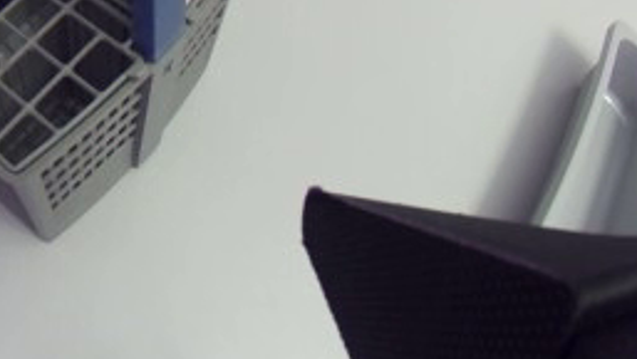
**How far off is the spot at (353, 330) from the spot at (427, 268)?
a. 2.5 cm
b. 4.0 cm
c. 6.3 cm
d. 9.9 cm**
a

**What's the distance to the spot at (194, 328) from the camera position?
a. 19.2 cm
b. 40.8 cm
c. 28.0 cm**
c

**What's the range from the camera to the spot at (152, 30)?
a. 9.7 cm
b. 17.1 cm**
b

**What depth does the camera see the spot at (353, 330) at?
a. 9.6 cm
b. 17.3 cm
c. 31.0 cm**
a

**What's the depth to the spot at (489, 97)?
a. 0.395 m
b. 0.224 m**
a

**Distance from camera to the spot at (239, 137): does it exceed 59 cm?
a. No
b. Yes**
a

